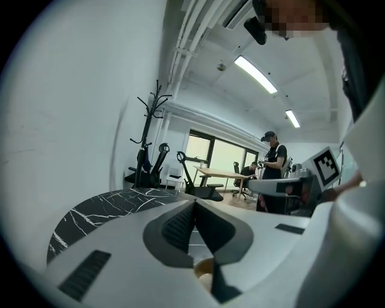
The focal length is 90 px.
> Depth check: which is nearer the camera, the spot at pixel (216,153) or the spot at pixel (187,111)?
The spot at pixel (187,111).
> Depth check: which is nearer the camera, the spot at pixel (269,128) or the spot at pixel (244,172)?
The spot at pixel (244,172).
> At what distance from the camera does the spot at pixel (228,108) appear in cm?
Roughly 257 centimetres.
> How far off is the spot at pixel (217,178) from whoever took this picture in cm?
Roughly 295 centimetres.
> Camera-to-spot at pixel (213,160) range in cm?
Roughly 296 centimetres.
